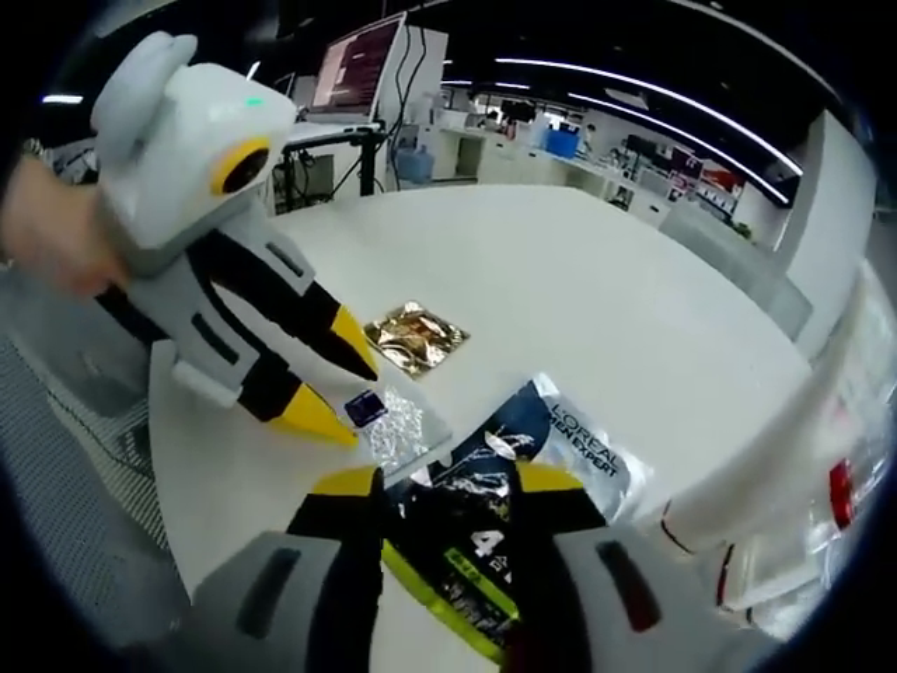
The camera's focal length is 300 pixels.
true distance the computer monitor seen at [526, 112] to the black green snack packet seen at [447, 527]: 176.1 in
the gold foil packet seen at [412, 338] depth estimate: 9.0 in
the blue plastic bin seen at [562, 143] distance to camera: 82.9 in
